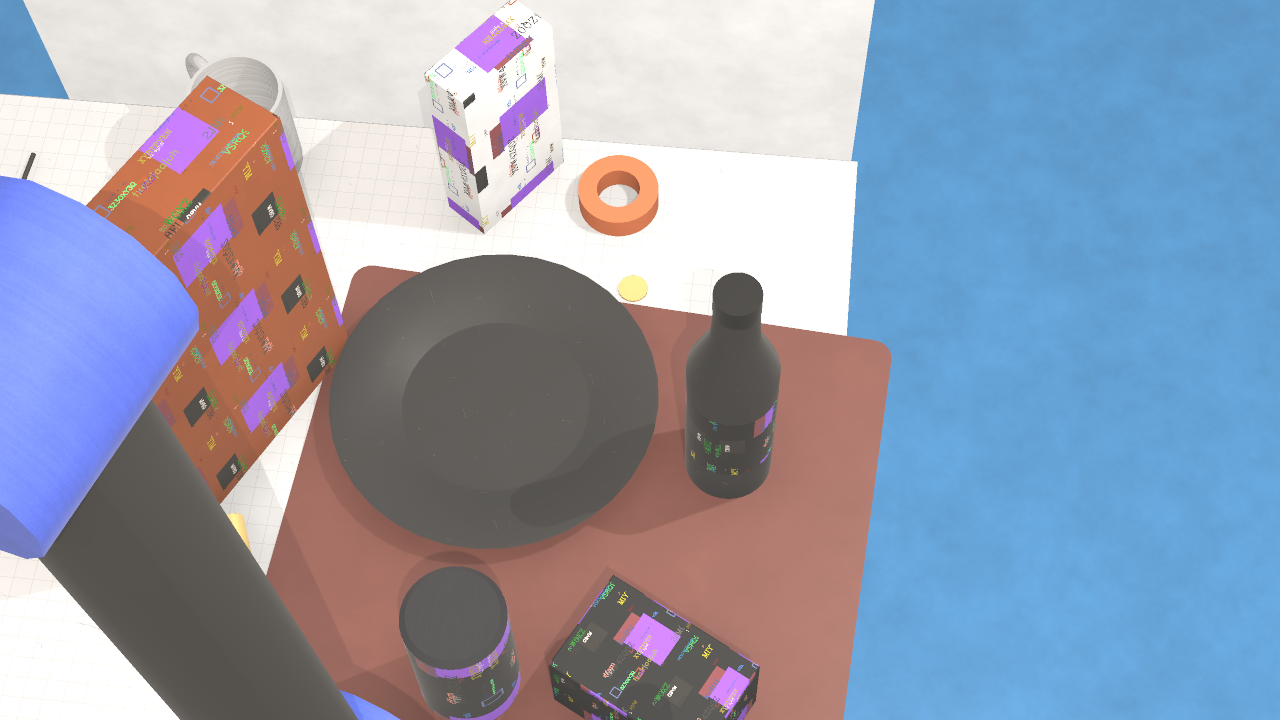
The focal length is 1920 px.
1. Taking depth into account, what's the distance between the bottle @ (731,394) and the plate @ (493,401)? Don't use digits.
twenty-three centimetres
2. From where this photo was taken, how far away is the bottle @ (731,394)? Don't use digits.
one hundred twenty centimetres
3. How far away from the viewer does the point at (292,147) sit? Don't use digits.
one hundred forty-three centimetres
4. the plate @ (493,401) further than 230 centimetres from cam
(Y/N)
N
5. Tell me if the box @ (648,665) is beyond 200 centimetres from the camera. (Y/N)
N
